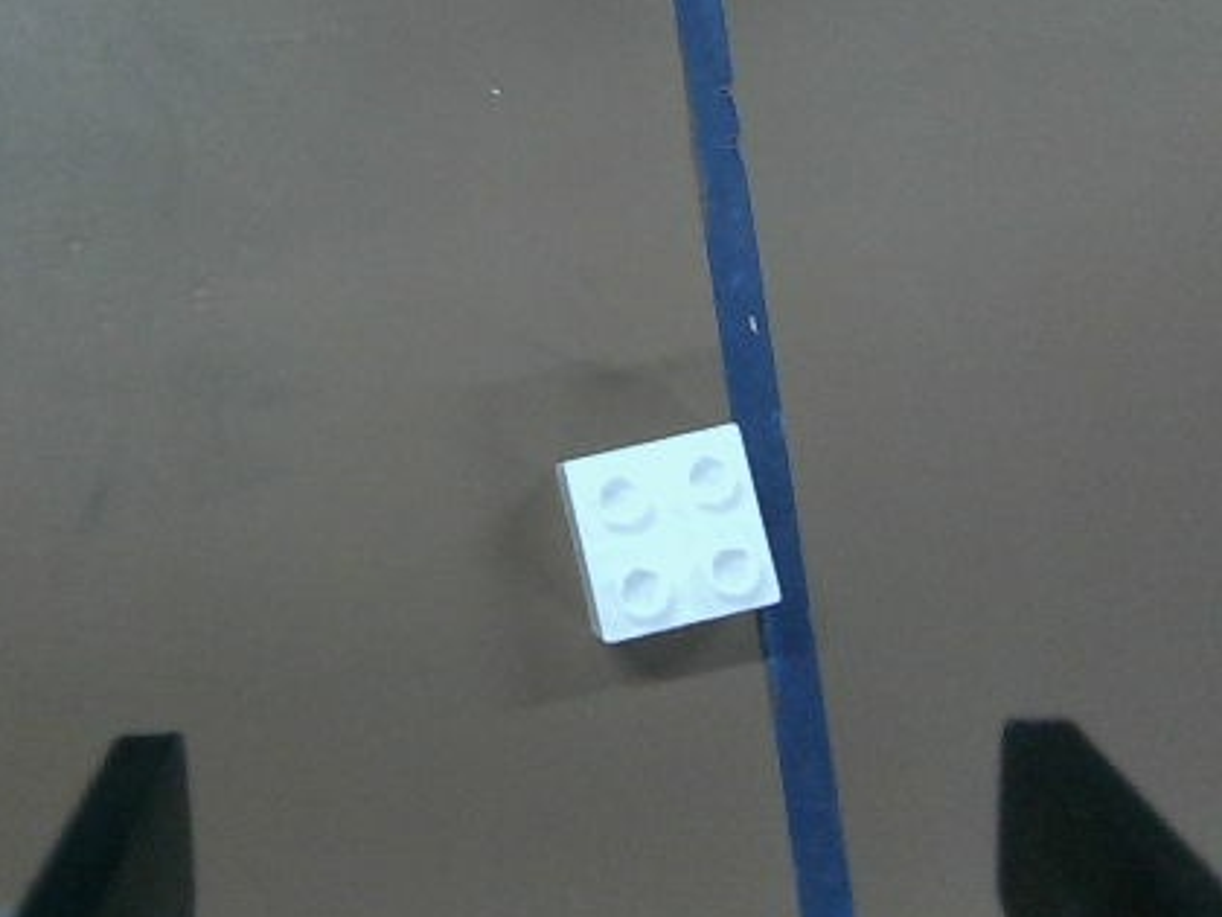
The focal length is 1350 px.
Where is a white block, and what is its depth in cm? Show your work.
Pixel: (670, 545)
Edges: (578, 555), (759, 511)
Apparent span = sqrt((759 - 578)^2 + (555 - 511)^2) = 186 px
Real span: about 3.2 cm
Distance = focal length * real span / apparent span = 1350 * 3.2 / 186 = 23.2 cm
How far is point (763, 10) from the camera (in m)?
0.27
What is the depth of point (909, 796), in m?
0.25
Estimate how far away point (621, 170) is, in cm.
26.3
